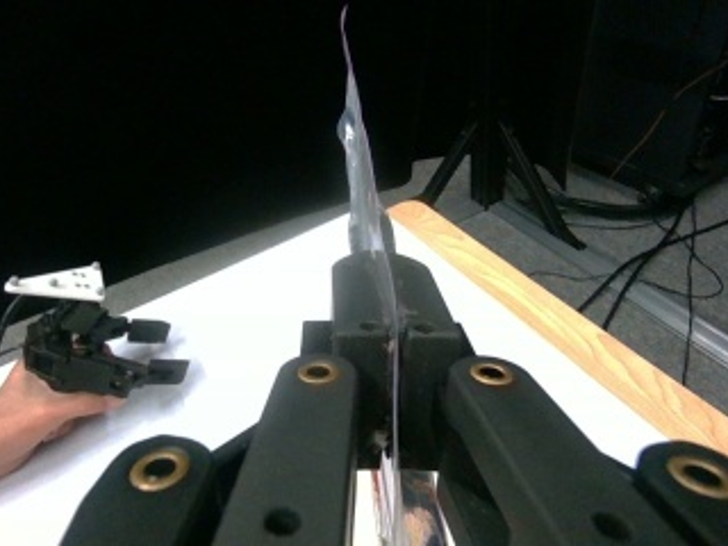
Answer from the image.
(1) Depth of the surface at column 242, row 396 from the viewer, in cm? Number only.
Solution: 45.8
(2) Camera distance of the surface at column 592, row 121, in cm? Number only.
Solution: 152.9
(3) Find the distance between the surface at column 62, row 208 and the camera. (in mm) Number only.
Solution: 1136
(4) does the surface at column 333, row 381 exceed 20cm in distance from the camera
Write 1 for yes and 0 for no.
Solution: 0
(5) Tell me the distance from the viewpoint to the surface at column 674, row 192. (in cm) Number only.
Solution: 147.5
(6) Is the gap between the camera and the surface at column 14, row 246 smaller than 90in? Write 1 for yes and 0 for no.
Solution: 1
